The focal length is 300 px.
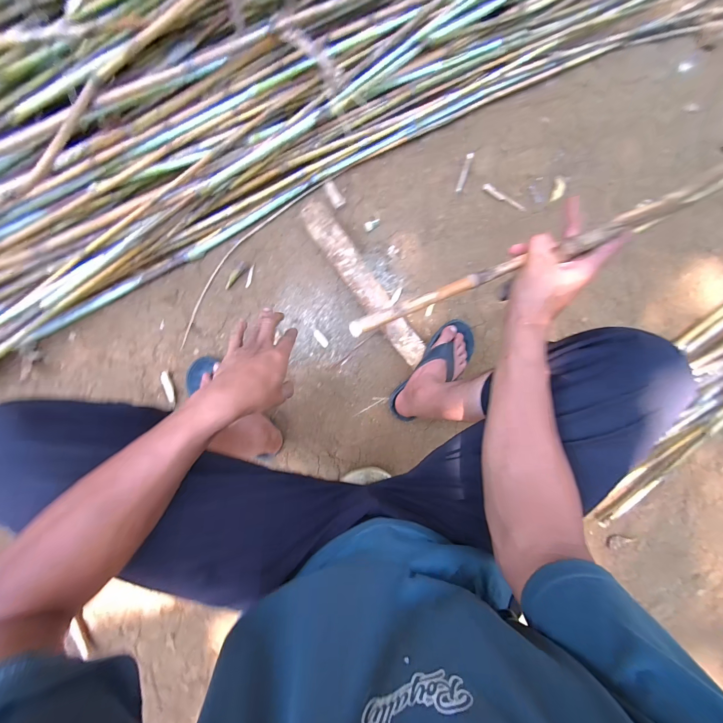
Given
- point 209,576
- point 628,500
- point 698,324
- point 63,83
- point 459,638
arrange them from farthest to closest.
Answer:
point 698,324 > point 628,500 > point 63,83 > point 209,576 > point 459,638

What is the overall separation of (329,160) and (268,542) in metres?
0.80

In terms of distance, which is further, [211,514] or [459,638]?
[211,514]

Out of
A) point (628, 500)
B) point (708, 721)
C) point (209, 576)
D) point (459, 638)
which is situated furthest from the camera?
point (628, 500)

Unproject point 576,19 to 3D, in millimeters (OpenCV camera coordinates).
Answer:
(560, -894, 796)

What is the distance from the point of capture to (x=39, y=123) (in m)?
0.57

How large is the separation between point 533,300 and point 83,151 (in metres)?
0.84

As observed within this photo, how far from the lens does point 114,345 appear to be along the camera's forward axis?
28.14 inches

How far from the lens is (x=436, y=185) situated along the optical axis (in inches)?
31.67

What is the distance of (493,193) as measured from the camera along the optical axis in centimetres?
83.9

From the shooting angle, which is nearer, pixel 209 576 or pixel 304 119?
pixel 209 576

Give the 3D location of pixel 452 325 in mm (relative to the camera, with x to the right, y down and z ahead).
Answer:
(222, -88, 741)

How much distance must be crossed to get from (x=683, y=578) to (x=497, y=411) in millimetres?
1083

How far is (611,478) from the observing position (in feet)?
1.15

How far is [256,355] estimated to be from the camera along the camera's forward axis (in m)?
0.36

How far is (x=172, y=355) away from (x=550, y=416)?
0.77m

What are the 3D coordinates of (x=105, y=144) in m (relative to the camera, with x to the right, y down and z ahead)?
(-0.506, -0.430, 0.604)

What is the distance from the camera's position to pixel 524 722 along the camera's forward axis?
6.75 inches

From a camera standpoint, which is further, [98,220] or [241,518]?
[98,220]

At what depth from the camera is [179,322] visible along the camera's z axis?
2.378 feet

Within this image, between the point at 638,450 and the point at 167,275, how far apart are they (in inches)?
35.65

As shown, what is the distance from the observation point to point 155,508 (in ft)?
0.96

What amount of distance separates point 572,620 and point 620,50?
144.9cm
